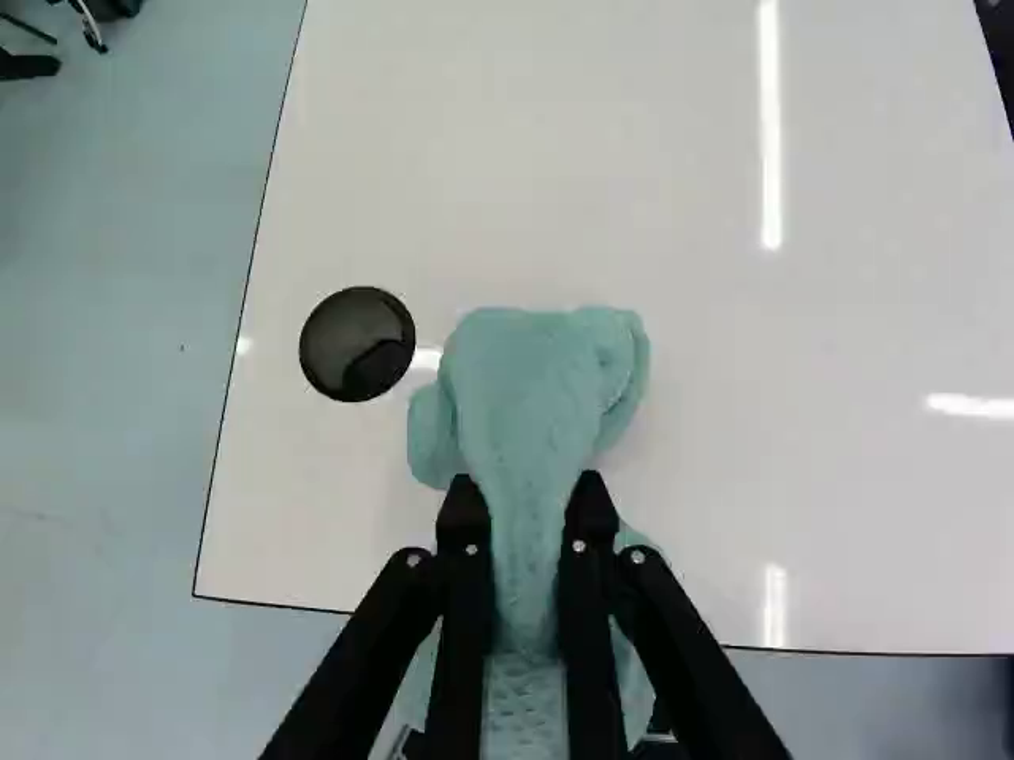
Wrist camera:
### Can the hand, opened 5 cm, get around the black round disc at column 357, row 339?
no

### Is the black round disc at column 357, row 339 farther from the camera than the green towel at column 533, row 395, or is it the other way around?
the black round disc

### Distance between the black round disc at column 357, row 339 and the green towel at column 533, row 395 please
189 mm

